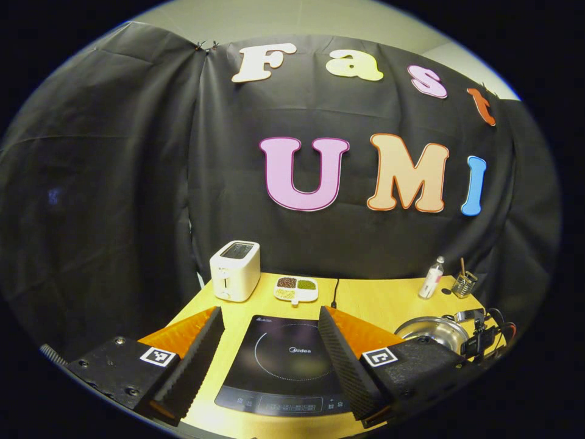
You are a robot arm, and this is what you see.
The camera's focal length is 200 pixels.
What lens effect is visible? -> Fisheye distortion with dark corners
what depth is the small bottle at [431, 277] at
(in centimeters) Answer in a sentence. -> Seen from the camera, the small bottle at [431, 277] lies at a depth of 52.7 cm.
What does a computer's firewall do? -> Filters network traffic
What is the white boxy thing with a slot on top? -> A toaster
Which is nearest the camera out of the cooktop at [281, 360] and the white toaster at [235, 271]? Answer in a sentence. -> From the camera's viewpoint, the closer of the cooktop at [281, 360] and the white toaster at [235, 271] is the cooktop.
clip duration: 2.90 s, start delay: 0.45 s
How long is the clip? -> The clip lasts 2.90 s.
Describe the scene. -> A two-jawed gripper reaches over a light wooden table holding kitchen items, including a toaster, a flat black cooktop, a divided dish of small foods, a bottle and a metal pan. Behind the table hangs a dark curtain decorated with large colourful letters.
